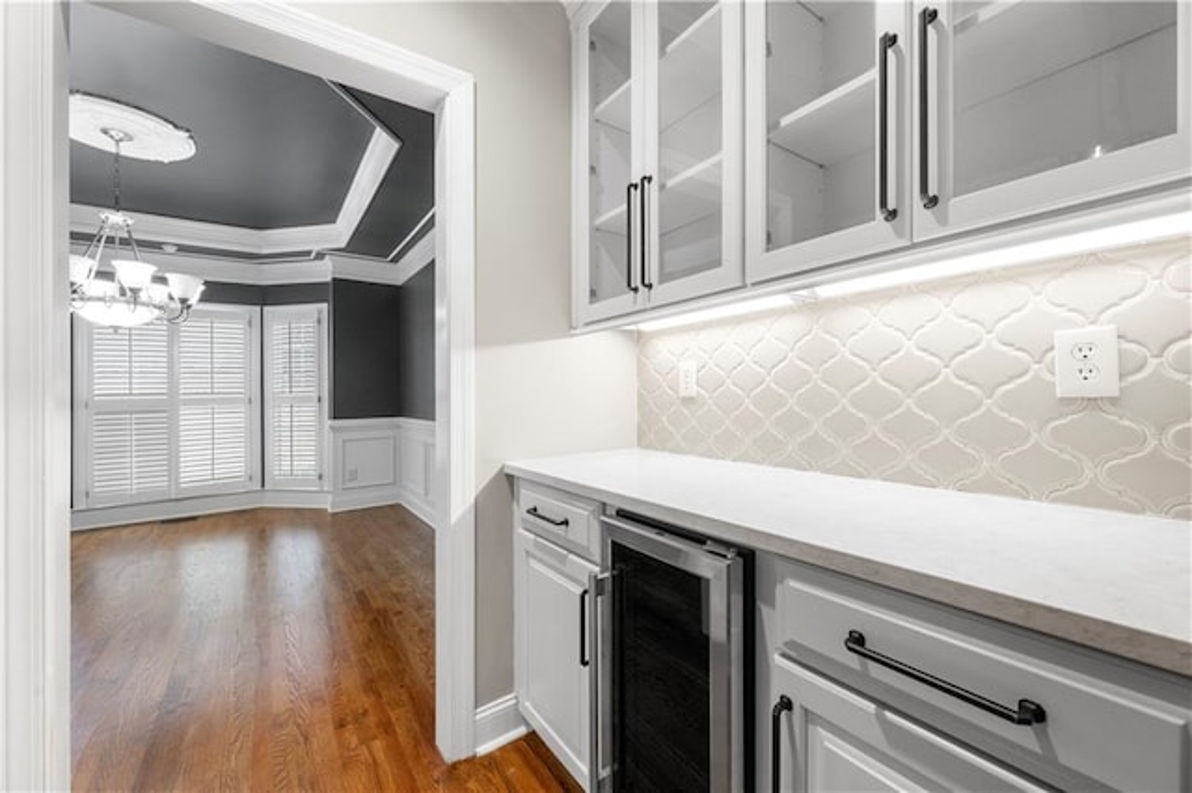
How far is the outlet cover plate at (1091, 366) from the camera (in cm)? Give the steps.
Endpoints: (1088, 326), (1088, 398)
True size ≈ 13.7 cm
Size in the image = 398 - 326 = 72 px
Focal length ≈ 520 px
Distance from the camera = focal length · true size / size in the image = 520 · 13.7 / 72 = 98.9 cm
